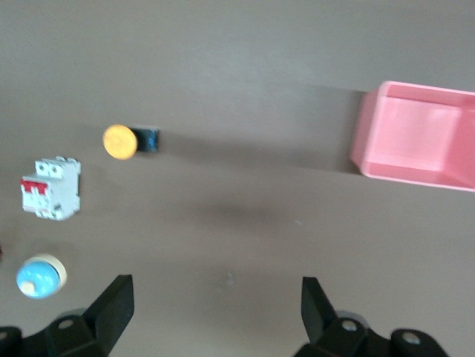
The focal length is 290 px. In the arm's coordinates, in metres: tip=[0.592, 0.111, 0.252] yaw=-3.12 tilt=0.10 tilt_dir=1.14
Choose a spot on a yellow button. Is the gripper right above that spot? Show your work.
Yellow button: at (120, 141)
Where the gripper would land: (237, 184)
Gap right in the image ~ -0.130 m
Gap up in the image ~ 0.070 m
Image right, in the arm's axes = (cos(yaw), sin(yaw)) = (cos(-3.12), sin(-3.12)) = (-1.000, -0.022)
Image up, in the arm's axes = (-sin(yaw), cos(yaw)) = (0.022, -1.000)
Move = gap right * image right + gap up * image up = -0.130 * (-1.000, -0.022) + 0.070 * (0.022, -1.000) = (0.132, -0.067) m
New position = tip + move = (0.592, 0.111) + (0.132, -0.067) = (0.724, 0.044) m
Distance to move = sqrt(0.132**2 + (-0.067)**2) = 0.148 m
Lined up (within 0.02 m)? 0.148 >= 0.02, so no
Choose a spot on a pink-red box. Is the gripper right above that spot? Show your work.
Pink-red box: at (416, 137)
Where the gripper would land: (237, 184)
Gap right in the image ~ 0.249 m
Gap up in the image ~ 0.066 m
Image right, in the arm's axes = (cos(yaw), sin(yaw)) = (cos(-3.12), sin(-3.12)) = (-1.000, -0.022)
Image up, in the arm's axes = (-sin(yaw), cos(yaw)) = (0.022, -1.000)
Move = gap right * image right + gap up * image up = 0.249 * (-1.000, -0.022) + 0.066 * (0.022, -1.000) = (-0.248, -0.071) m
New position = tip + move = (0.592, 0.111) + (-0.248, -0.071) = (0.344, 0.040) m
Distance to move = sqrt((-0.248)**2 + (-0.071)**2) = 0.258 m
Lined up (within 0.02 m)? 0.258 >= 0.02, so no
